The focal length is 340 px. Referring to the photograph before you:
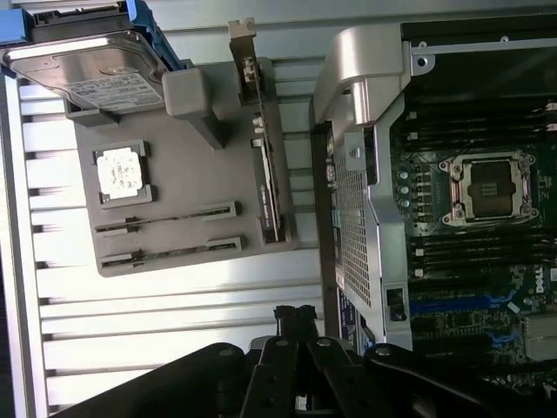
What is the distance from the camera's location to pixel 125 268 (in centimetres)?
36.0

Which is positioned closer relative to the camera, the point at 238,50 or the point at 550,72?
the point at 238,50

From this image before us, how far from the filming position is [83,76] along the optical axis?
0.837 feet

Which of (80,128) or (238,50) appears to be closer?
(238,50)

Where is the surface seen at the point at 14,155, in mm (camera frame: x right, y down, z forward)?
(-286, -63, 368)

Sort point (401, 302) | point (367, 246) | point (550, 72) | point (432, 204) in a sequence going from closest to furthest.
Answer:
1. point (401, 302)
2. point (367, 246)
3. point (550, 72)
4. point (432, 204)

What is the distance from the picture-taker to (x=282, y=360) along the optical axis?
0.315ft

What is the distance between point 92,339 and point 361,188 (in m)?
0.335

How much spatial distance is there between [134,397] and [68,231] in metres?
0.352

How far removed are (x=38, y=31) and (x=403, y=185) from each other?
0.325 m

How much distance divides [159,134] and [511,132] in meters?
0.367

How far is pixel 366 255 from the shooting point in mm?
232

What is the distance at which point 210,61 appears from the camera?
37.0 cm

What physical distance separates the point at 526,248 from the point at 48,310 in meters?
0.518

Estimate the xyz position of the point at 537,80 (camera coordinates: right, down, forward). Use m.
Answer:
(0.233, -0.119, 0.304)

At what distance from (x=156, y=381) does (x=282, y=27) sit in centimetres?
37.9

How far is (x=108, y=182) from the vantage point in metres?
0.347

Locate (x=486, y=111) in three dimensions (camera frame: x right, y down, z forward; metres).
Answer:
(0.216, -0.105, 0.351)

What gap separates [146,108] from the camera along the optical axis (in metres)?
0.346

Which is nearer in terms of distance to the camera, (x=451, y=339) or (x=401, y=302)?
(x=401, y=302)

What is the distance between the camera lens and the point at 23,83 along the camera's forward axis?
1.208 feet

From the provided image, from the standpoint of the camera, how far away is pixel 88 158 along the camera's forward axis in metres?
0.360

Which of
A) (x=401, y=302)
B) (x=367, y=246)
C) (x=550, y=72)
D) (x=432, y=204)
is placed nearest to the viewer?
(x=401, y=302)
